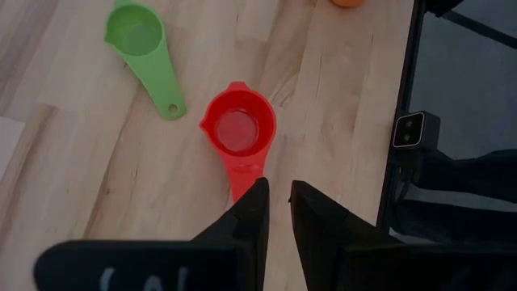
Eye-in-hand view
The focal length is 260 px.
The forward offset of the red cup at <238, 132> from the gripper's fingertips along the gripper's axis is 20.8 centimetres.
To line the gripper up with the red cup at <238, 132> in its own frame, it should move 3.7 centimetres to the left and 3.4 centimetres down.
